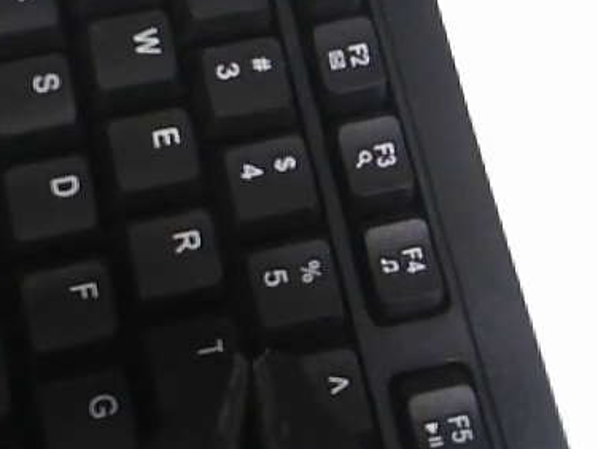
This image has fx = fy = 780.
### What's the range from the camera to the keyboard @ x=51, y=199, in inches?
5.2 inches.

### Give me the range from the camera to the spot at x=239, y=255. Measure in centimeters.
13.4 centimeters.

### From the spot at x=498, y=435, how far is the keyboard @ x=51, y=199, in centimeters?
8.4 centimeters.

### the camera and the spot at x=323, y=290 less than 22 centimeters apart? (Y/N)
Y.

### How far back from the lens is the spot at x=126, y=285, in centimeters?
13.1 centimeters.

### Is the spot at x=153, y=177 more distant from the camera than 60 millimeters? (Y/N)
Y.

